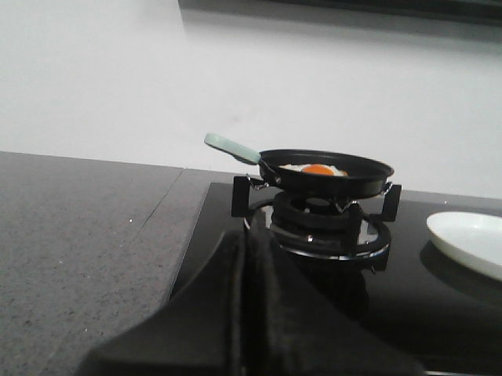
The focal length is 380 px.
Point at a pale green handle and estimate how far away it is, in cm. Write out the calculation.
Location: (232, 147)
Edge pixels: (204, 137), (259, 161)
Span in pixels = √((259 − 204)² + (161 − 137)²) = 60 px
Physical span ≈ 6.5 cm
Depth = focal length × physical span ÷ span in pixels = 380 × 6.5 ÷ 60 = 41.2 cm
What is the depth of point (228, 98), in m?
0.71
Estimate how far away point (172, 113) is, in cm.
72.0
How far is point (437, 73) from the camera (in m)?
0.70
